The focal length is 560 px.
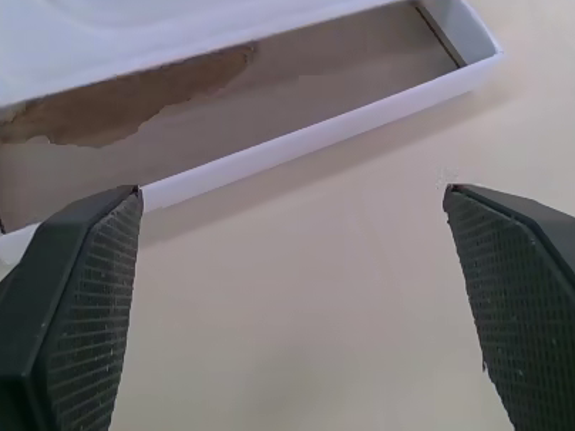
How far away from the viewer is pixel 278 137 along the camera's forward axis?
186 millimetres

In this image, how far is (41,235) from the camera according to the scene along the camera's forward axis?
72 millimetres

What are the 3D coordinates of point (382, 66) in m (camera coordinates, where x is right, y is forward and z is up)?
(0.034, 0.204, 0.055)

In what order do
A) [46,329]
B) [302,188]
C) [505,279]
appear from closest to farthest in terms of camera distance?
[46,329] → [505,279] → [302,188]

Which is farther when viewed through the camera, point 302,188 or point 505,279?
point 302,188

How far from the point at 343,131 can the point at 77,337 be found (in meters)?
0.136

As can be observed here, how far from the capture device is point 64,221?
75mm

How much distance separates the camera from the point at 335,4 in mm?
175

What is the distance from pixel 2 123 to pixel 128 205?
0.103 metres

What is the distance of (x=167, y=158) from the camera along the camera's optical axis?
0.178 meters

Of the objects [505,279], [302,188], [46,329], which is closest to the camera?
[46,329]

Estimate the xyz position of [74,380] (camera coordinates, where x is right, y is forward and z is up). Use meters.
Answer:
(-0.025, 0.065, -0.019)

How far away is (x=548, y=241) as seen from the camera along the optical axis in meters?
0.075

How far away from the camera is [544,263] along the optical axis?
0.240 feet

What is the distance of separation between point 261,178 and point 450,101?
7.9 cm

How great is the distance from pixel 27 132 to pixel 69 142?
0.043 ft

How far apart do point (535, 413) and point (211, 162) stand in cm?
11.3

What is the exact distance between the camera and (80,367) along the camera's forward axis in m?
0.067

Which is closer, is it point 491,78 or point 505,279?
point 505,279

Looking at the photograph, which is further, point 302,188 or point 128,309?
point 302,188

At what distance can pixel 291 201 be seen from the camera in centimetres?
18.4

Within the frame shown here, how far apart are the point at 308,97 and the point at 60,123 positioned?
8.3 cm

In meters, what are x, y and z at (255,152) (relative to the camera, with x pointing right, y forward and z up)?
(-0.010, 0.168, 0.019)
